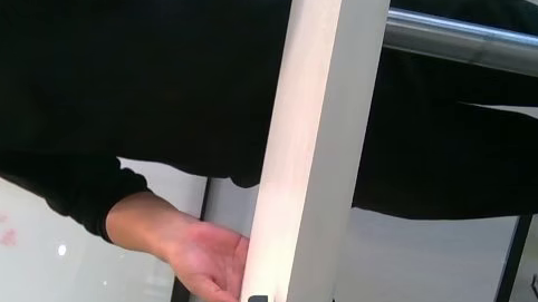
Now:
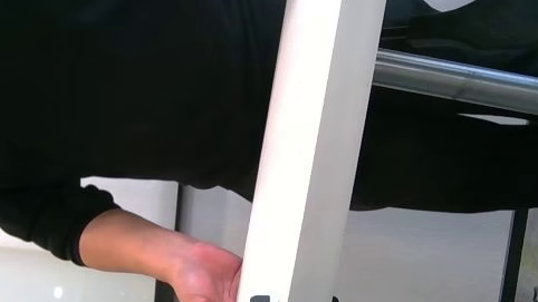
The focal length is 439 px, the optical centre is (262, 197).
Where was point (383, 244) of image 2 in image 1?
[397, 221]
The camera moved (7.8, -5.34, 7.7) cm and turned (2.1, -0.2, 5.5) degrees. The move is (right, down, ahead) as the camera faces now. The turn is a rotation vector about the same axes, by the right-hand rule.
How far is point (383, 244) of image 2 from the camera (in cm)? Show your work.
Match in image 1: (397, 221)
Lens distortion: small
With the camera's turn undone = (397, 221) rotated by (-2.1, 0.2, -5.5) degrees = (401, 224)
Parallax in y = 224 - 244 = -20 px
Pixels from centre = 224 - 197 = 27 px
Depth = (focal length * move down - pixels from centre * move ahead) / parallax = (439 * (-5.34) - 27 * 7.7) / (-20) = (-2344.26 - 207.9) / (-20) = -2552.16 / (-20) = 127.6 cm
